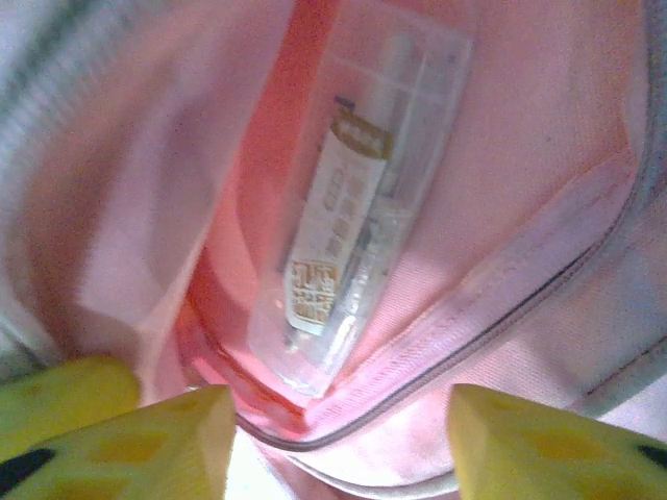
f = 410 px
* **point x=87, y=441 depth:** 2.6 inches
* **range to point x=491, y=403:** 3.1 inches
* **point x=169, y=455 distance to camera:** 2.5 inches
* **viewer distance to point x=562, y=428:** 2.8 inches
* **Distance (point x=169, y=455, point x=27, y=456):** 0.9 inches
